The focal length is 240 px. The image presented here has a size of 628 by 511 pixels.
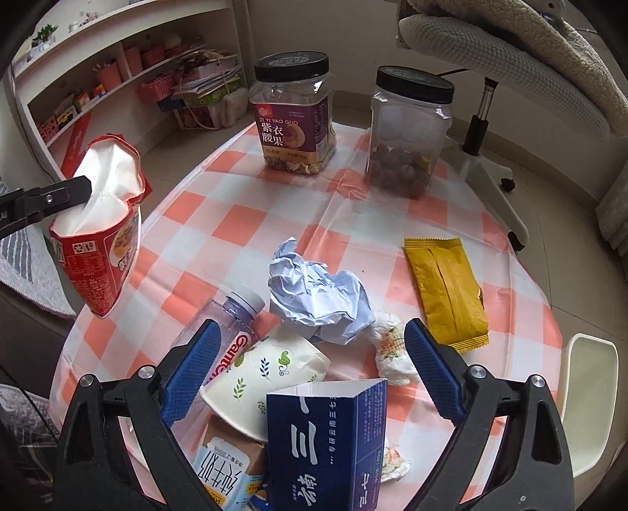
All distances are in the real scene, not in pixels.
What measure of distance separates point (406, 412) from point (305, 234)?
215 mm

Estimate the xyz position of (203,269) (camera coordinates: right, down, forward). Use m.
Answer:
(-0.129, 0.014, 0.262)

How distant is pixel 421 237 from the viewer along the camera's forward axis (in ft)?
0.872

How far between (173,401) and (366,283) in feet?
0.683

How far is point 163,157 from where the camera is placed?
0.944m

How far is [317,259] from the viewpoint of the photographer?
25.8 cm

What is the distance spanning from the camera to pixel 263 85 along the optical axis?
9.14 inches

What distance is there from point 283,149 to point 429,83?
0.209m

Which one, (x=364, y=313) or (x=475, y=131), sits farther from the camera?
(x=475, y=131)

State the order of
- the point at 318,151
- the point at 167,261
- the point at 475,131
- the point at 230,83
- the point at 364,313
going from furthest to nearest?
the point at 230,83
the point at 475,131
the point at 318,151
the point at 167,261
the point at 364,313

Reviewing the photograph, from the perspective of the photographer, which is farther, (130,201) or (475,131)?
(475,131)

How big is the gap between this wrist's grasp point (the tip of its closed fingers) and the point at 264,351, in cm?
5.1

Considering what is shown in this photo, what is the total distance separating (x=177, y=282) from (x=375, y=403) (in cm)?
24.6

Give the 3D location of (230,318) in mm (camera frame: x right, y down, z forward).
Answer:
(-65, 49, 178)

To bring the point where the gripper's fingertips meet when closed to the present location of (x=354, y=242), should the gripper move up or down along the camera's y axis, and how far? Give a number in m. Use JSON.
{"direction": "up", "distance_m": 0.053}

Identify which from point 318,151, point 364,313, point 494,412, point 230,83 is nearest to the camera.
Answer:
point 494,412

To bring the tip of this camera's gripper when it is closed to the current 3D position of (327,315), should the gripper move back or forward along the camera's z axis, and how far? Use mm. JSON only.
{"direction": "forward", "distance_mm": 30}

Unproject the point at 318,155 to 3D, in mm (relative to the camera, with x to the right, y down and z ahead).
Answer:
(6, -137, 309)

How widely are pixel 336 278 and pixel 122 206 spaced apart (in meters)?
0.175

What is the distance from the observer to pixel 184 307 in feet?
0.773

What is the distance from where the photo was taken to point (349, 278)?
0.200 metres

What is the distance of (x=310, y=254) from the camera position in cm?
26.0

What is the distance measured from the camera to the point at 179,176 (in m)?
0.832

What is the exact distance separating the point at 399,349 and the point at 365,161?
27.6 centimetres

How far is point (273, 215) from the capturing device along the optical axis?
298 mm

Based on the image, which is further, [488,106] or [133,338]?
[488,106]

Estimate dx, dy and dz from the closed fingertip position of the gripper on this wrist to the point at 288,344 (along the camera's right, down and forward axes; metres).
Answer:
(-0.018, 0.023, 0.028)
